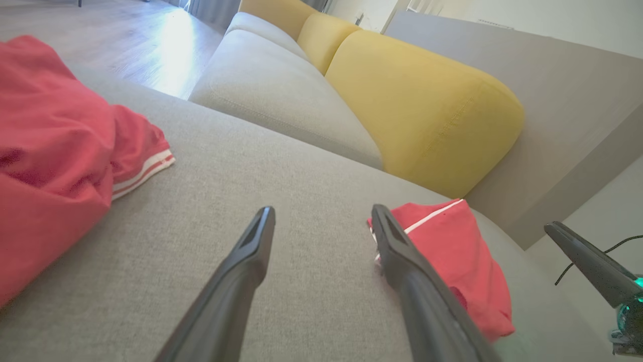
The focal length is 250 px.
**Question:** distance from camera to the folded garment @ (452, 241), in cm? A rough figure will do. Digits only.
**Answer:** 27

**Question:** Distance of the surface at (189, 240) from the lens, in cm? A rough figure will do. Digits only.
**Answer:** 19

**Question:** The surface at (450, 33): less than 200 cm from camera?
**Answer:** yes

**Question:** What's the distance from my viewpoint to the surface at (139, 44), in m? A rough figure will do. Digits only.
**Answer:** 1.42

